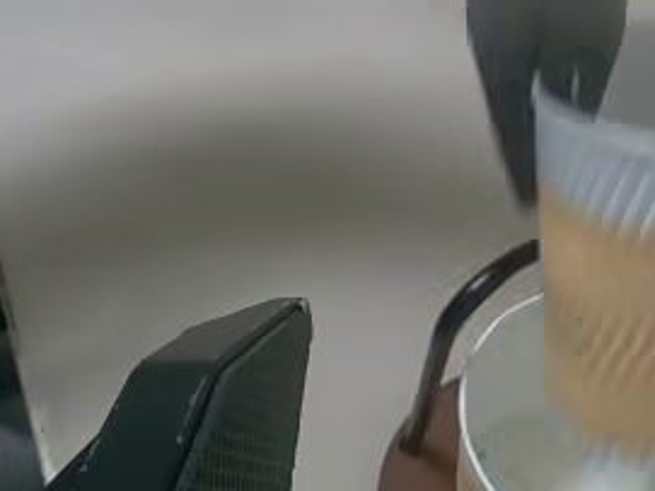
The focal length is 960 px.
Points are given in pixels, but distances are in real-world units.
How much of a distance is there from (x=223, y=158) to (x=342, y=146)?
0.048m

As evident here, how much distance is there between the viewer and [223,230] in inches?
15.12

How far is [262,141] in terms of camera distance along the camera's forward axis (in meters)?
0.403

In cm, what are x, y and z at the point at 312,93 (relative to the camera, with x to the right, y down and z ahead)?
(-0.5, -6.5, 41.5)

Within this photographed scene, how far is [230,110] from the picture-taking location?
0.411m

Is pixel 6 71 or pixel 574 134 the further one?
pixel 6 71

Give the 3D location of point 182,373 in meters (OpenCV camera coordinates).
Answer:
(-0.011, 0.010, 0.078)

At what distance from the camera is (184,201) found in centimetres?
39.1

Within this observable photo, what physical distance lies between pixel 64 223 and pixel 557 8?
0.829 ft

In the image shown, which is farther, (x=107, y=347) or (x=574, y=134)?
(x=107, y=347)

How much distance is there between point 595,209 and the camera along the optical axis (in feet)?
0.598

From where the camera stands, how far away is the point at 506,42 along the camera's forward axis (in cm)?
19.0

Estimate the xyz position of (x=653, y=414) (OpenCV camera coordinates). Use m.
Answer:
(0.076, 0.040, 0.214)

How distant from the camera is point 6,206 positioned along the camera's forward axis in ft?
1.287

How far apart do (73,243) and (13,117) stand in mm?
65

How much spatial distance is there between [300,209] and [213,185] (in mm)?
36

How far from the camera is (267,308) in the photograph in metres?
0.098

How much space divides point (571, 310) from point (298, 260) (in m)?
0.180

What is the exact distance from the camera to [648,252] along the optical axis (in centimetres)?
18.1
